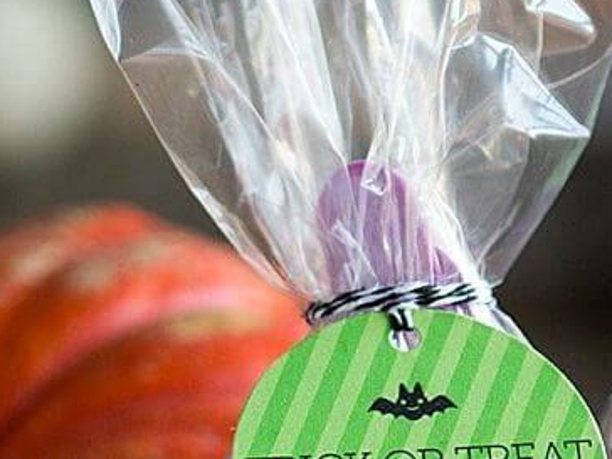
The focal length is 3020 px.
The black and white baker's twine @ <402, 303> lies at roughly 0.431 meters from the camera.
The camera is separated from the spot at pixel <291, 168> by 0.440 meters.
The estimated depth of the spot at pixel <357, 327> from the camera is 0.429 meters.
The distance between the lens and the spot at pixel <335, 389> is 0.427 meters.
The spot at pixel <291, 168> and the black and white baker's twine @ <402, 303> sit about 0.028 meters from each other.
